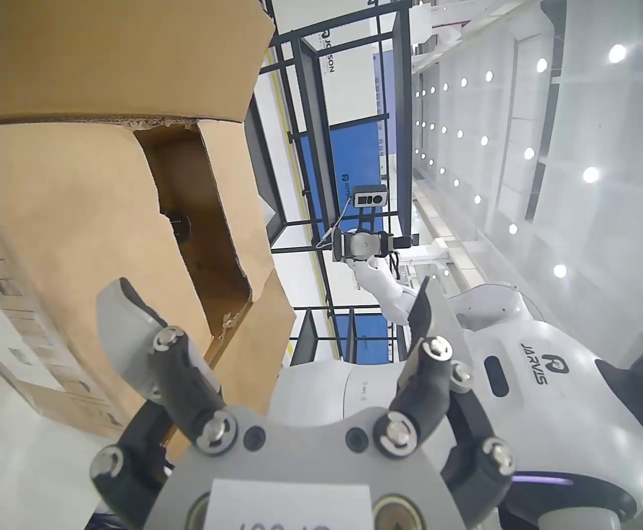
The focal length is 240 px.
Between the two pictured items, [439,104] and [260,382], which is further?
[439,104]

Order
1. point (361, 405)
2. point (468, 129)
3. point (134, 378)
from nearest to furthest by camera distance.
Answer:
point (134, 378), point (361, 405), point (468, 129)

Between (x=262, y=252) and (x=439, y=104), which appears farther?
(x=439, y=104)

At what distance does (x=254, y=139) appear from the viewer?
1.183 metres

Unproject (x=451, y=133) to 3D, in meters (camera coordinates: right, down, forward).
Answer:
(3.087, -2.907, 4.984)

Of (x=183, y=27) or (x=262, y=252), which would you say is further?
(x=262, y=252)

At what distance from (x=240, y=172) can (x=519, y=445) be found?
1.670ft

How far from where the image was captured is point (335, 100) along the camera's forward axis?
100.78 inches

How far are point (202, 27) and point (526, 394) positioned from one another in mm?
532

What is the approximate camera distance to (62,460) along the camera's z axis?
22.2cm

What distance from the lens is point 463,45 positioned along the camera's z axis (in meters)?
4.136

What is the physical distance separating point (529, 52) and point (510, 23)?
63.4 cm

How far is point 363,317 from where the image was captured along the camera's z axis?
12.363 ft

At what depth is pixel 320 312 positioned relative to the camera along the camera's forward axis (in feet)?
12.371

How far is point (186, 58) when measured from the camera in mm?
172

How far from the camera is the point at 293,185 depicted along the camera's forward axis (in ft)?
9.828

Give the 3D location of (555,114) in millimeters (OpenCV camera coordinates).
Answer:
(3777, -2364, 3282)

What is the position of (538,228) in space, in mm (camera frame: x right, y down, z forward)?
(4149, -740, 4079)

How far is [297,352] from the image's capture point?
61.13 inches

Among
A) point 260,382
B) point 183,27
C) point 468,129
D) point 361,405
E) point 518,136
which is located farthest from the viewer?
point 468,129

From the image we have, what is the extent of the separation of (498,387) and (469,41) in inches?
252.67

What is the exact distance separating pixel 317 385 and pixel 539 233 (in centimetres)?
551.7

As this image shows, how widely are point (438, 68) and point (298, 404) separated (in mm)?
6493
